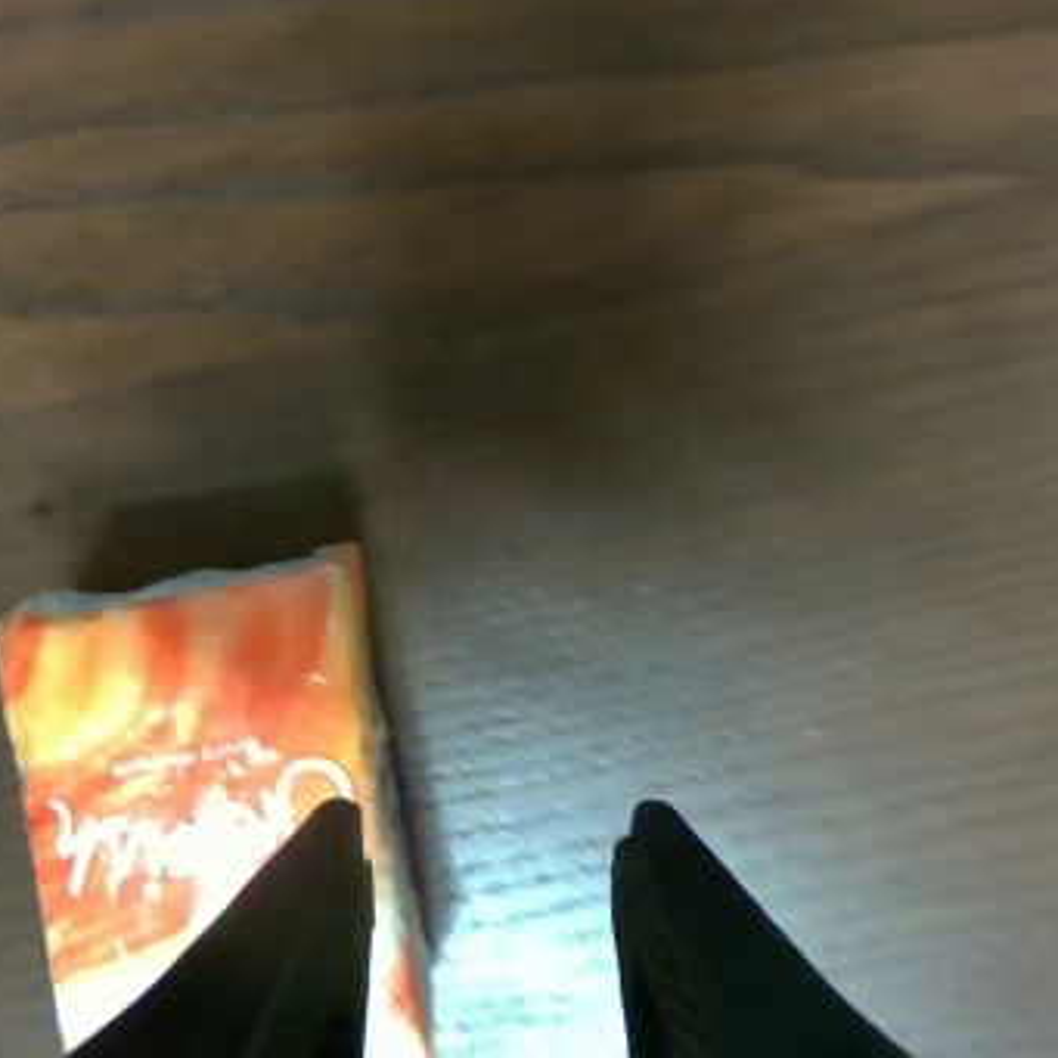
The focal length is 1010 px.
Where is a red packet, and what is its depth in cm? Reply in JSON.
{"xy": [187, 687], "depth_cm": 13.4}
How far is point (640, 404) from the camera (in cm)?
15.7
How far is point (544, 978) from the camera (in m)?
0.164
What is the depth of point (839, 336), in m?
0.155
